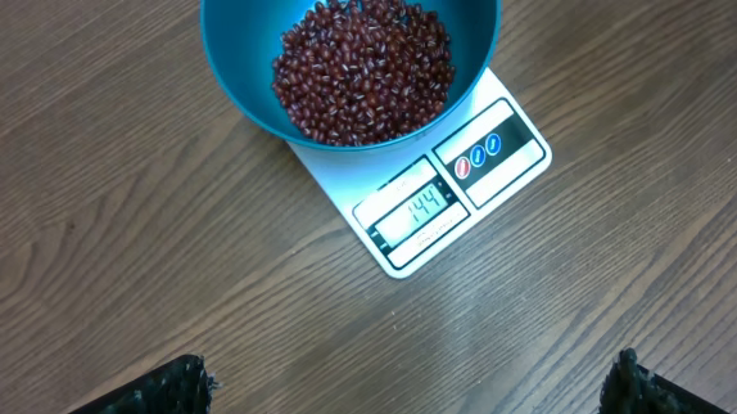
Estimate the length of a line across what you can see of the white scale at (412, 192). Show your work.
True span ≈ 15.1 cm
Opposite edges: (343, 215), (507, 90)
Span in the image = √((507 − 343)² + (215 − 90)²) = 206 px
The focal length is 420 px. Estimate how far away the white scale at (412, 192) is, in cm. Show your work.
Depth = focal length × true span ÷ span in the image = 420 × 15.1 ÷ 206 = 30.8 cm
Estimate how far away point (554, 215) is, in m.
0.319
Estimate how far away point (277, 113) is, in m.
0.272
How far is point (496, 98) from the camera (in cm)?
30.8
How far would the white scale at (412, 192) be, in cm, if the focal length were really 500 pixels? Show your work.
Depth = focal length × true span ÷ span in the image = 500 × 15.1 ÷ 206 = 36.7 cm
